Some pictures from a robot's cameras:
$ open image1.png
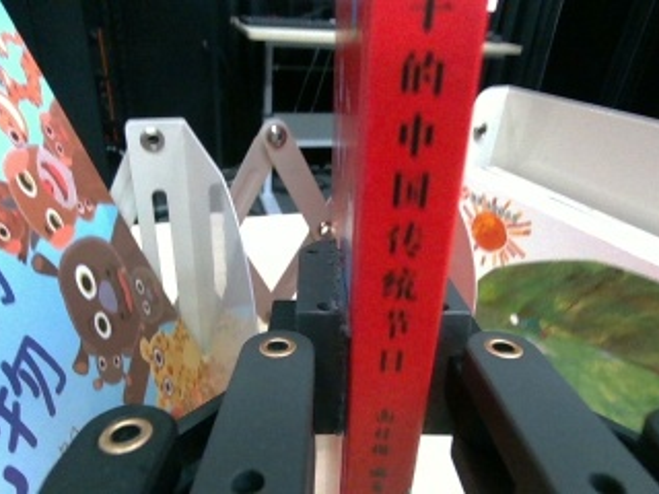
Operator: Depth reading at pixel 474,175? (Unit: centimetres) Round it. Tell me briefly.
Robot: It's 24 cm away.
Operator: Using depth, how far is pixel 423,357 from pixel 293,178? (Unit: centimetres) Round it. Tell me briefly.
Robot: It's about 16 cm.
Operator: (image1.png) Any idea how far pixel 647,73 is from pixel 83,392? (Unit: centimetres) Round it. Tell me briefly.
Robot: 184 cm
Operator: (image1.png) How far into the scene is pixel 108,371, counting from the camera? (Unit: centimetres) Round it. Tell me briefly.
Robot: Roughly 15 cm from the viewpoint.
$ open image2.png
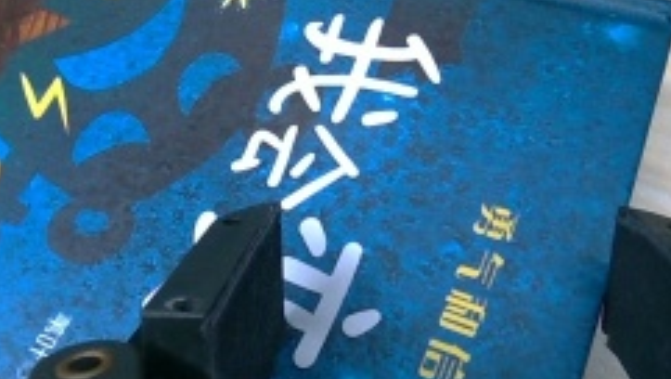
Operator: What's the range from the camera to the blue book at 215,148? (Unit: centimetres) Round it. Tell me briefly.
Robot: Roughly 12 cm.
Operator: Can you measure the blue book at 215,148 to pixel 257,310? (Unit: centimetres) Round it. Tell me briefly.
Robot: Close to 5 cm.
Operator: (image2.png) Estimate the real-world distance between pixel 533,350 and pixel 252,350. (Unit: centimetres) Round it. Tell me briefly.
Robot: roughly 4 cm
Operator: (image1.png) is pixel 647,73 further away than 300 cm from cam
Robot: nope
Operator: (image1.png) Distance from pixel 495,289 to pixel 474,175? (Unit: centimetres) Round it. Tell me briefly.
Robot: Estimated: 6 cm.
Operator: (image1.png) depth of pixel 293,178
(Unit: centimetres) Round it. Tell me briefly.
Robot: Pixel 293,178 sits about 22 cm away.
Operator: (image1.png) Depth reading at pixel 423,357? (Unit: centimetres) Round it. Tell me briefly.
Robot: It's roughly 7 cm from the lens.
